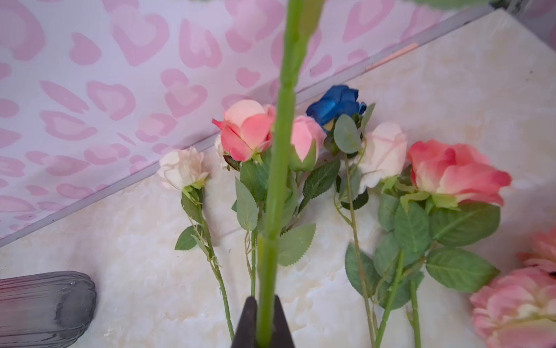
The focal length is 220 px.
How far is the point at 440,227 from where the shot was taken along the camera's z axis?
0.753 ft

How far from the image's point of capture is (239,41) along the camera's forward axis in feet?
0.961

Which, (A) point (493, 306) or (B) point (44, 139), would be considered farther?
(B) point (44, 139)

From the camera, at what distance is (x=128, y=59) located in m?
0.268

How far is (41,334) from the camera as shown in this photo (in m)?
0.261

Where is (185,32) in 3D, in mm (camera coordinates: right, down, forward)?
(-112, -158, 264)

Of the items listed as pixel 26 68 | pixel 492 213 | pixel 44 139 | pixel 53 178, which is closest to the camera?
pixel 492 213

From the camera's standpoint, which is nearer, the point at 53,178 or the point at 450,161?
the point at 450,161

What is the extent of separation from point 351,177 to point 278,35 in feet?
0.645

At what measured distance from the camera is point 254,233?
10.29 inches

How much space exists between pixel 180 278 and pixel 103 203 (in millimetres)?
237

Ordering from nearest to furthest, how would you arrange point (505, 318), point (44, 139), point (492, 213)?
point (505, 318) < point (492, 213) < point (44, 139)

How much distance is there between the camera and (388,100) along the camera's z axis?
32.2 cm

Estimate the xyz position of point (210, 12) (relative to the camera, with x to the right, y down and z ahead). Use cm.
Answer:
(-7.8, -17.3, 25.7)

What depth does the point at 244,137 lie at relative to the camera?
253mm

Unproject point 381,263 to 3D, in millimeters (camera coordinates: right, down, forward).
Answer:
(107, 88, 243)

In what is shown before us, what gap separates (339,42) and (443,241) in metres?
0.273

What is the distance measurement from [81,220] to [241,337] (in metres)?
0.505

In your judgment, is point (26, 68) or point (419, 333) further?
point (26, 68)

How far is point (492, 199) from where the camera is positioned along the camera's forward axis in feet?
0.696

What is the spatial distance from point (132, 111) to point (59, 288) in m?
0.263

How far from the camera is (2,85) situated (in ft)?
0.806

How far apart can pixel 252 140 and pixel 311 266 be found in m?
0.155
